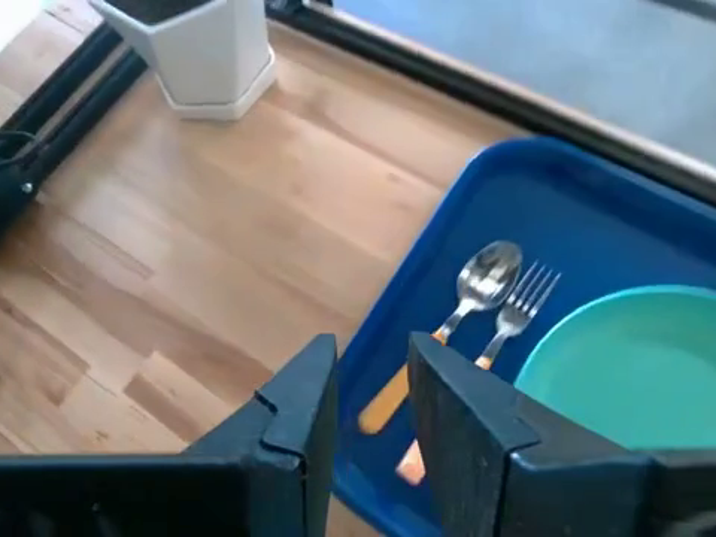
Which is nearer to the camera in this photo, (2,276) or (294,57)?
(2,276)

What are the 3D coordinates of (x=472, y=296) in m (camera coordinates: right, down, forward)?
(0.095, 0.023, 0.411)

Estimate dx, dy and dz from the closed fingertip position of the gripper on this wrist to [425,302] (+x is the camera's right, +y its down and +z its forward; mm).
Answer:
(53, 10, 311)

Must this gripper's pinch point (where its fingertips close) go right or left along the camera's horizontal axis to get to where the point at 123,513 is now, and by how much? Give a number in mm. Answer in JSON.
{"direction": "left", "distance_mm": 22}

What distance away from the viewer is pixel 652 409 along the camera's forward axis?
0.378 m

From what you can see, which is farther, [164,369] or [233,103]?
[233,103]

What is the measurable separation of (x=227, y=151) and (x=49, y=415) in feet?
0.971

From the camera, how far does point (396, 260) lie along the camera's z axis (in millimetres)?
438

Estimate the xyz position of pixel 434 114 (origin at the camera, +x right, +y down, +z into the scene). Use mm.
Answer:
(76, -154, 489)

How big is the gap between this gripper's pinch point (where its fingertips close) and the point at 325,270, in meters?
0.331

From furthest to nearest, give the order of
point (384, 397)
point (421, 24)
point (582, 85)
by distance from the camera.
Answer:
point (421, 24) > point (582, 85) > point (384, 397)

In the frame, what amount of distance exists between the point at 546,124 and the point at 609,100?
4.079 ft

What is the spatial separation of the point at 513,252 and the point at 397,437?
0.586 ft

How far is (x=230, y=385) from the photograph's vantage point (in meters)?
0.407

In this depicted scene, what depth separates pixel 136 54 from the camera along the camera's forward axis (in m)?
0.524

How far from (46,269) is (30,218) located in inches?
2.57

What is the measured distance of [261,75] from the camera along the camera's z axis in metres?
0.494

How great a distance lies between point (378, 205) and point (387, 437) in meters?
0.207

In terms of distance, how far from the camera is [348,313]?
0.424 metres

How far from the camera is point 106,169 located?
0.492 metres

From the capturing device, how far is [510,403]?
0.073 meters

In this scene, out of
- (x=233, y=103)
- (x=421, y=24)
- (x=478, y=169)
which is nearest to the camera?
(x=478, y=169)

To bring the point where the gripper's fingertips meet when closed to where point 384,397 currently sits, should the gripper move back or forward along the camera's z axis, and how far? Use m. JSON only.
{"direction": "forward", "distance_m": 0.279}

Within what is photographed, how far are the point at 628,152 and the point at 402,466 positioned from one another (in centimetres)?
33.9

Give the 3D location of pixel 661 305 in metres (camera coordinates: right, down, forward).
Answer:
(0.231, 0.028, 0.380)

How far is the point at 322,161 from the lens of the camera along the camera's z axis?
0.478 meters

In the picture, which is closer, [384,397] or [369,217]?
[384,397]
